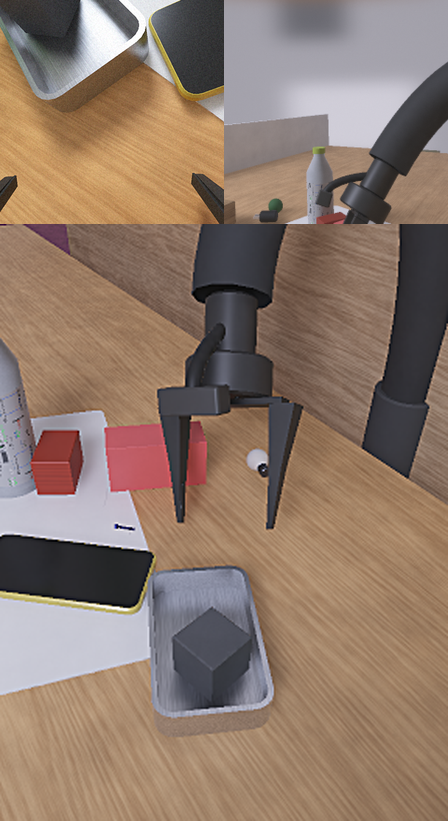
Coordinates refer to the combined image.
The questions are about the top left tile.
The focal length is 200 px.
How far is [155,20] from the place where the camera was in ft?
0.480

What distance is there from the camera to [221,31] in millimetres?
131

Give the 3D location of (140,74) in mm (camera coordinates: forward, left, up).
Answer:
(146, -20, 26)

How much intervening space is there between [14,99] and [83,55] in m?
0.069

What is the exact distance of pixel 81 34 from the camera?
0.544ft

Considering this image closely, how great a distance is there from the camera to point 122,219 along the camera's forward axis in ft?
0.393

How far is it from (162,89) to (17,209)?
0.419ft

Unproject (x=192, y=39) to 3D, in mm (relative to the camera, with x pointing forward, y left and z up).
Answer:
(135, -52, 47)

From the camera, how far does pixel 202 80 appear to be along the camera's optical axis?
12.4cm

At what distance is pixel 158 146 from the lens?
0.419ft

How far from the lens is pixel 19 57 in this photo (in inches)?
5.65

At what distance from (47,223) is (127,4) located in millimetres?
152

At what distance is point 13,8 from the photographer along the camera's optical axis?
0.151m
